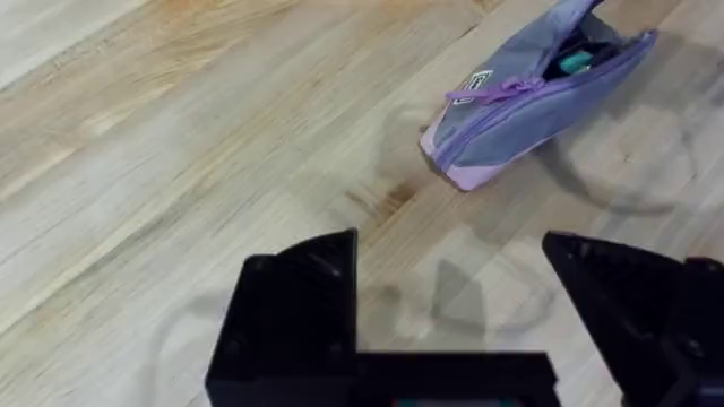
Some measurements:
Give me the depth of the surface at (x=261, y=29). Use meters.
About 0.412 metres.
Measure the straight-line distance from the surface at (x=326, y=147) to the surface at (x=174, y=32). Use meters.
About 0.187 metres.
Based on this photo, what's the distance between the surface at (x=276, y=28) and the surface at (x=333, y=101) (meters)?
About 0.097 metres.
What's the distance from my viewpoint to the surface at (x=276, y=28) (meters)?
About 0.415 metres.
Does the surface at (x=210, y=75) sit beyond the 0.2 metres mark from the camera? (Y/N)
Y.
